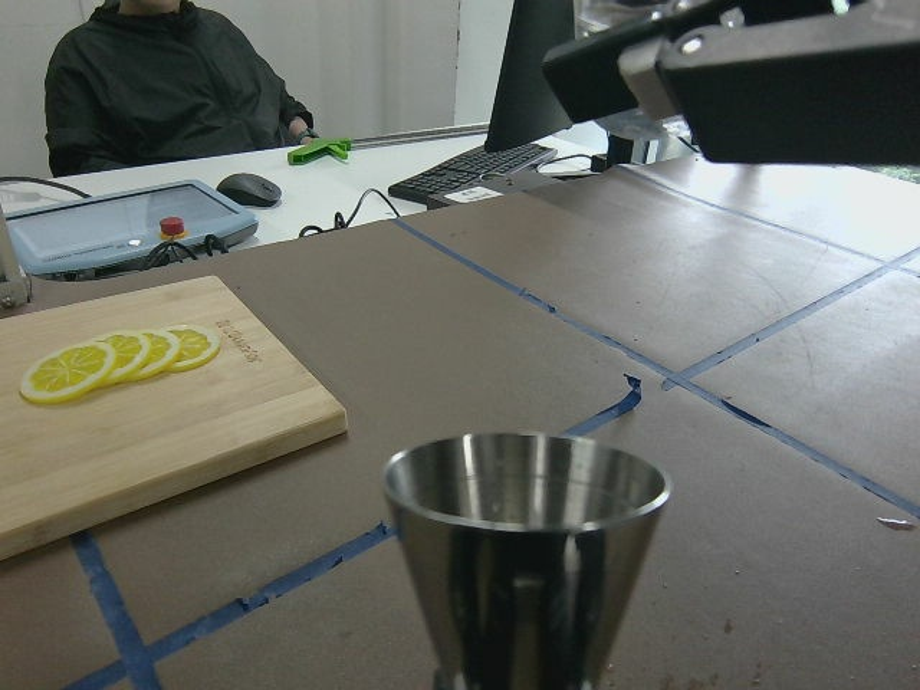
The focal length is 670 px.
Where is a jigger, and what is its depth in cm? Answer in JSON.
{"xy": [525, 531], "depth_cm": 12.2}
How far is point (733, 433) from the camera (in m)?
0.458
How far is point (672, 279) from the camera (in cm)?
67.3
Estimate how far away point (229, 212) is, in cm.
96.2
